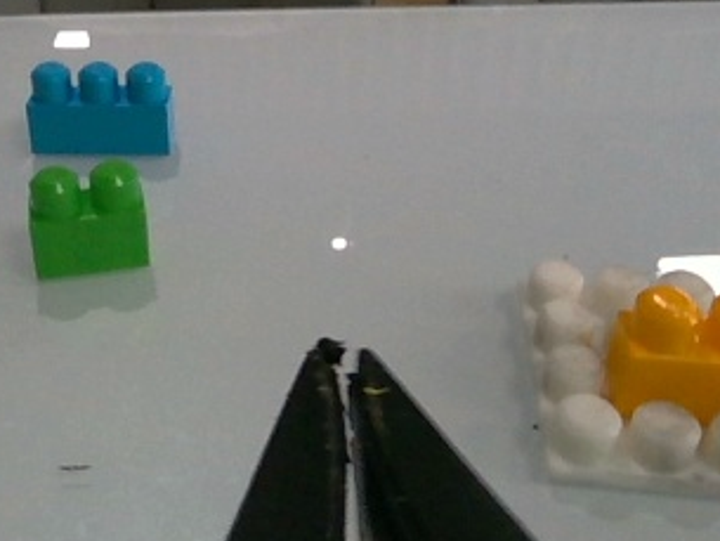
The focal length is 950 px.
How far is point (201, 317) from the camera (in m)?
0.503
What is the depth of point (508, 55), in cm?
80.1
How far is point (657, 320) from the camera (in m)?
0.400
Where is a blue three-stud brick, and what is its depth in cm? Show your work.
Position in the image: (93, 116)
Edges: (27, 108), (171, 108)
Size in the image = 171 - 27 = 144 px
Actual size ≈ 9.6 cm
Distance = focal length · actual size / size in the image = 950 · 9.6 / 144 = 63.3 cm
